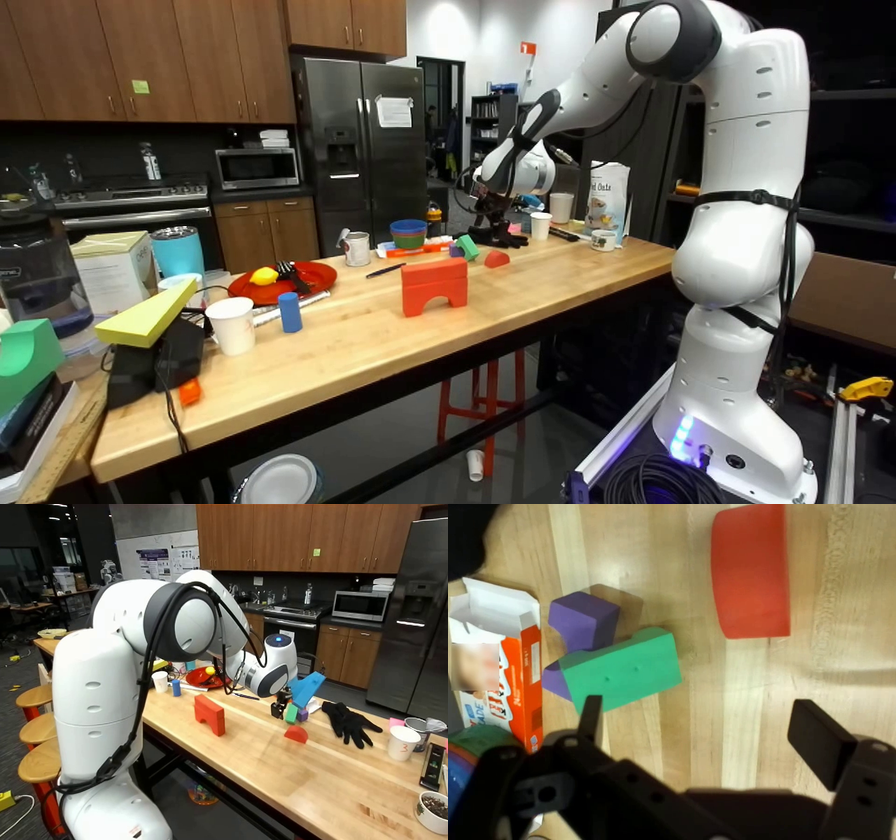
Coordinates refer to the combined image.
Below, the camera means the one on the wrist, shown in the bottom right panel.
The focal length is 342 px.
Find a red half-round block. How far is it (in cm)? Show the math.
Location: (749, 574)
Opposite edges: (711, 573), (788, 569)
Span in pixels = √((788 − 711)² + (573 − 569)²) = 77 px
Physical span ≈ 3.8 cm
Distance from the camera = focal length × physical span / span in pixels = 342 × 3.8 / 77 = 16.9 cm
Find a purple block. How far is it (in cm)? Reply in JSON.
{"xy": [582, 620], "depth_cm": 23.3}
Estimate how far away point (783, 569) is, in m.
0.171
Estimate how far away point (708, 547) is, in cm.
22.0
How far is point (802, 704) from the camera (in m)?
0.149
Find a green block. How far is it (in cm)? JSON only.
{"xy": [625, 672], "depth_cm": 21.7}
